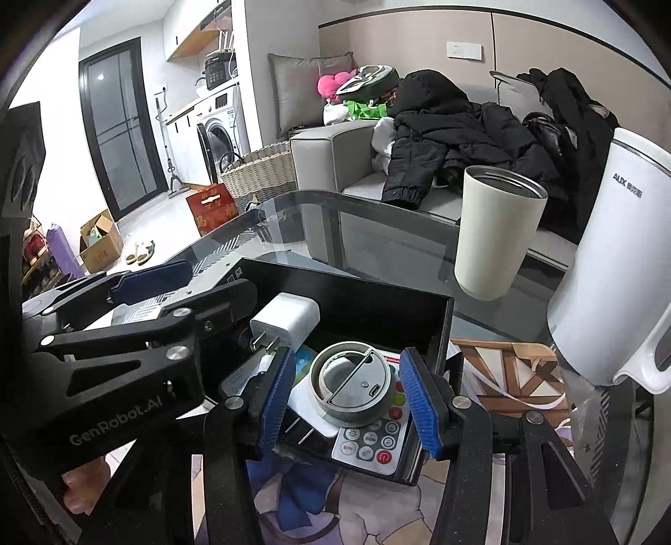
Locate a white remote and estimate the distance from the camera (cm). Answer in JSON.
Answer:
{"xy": [373, 445], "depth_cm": 13.1}

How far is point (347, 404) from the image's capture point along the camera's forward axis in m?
0.14

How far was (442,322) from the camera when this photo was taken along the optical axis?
154mm

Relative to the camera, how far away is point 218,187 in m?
1.17

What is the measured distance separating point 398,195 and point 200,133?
1356 mm

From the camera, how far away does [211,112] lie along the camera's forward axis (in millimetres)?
1125

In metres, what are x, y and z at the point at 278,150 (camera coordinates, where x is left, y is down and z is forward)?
(0.349, -0.713, 1.132)

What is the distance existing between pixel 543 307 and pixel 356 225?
12.29 inches

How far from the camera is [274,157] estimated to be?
0.90 m

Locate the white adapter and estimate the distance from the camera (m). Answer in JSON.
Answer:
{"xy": [287, 321], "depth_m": 0.184}

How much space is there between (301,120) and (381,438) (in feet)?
4.65

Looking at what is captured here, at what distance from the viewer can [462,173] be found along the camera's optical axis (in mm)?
619

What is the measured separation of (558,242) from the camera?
46.9 centimetres

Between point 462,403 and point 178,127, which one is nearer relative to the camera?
point 462,403

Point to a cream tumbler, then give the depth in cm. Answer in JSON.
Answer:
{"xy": [495, 235], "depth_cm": 19.5}

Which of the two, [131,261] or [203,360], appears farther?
[131,261]

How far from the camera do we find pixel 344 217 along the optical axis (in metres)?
0.45

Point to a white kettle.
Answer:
(612, 285)

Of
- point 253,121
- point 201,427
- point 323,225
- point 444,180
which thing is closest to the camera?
point 201,427

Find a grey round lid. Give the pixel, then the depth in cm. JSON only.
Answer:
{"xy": [355, 386], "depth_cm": 14.4}

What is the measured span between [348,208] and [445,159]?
38.3cm

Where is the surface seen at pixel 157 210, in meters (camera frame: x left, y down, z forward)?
(1.950, -0.827, 2.005)
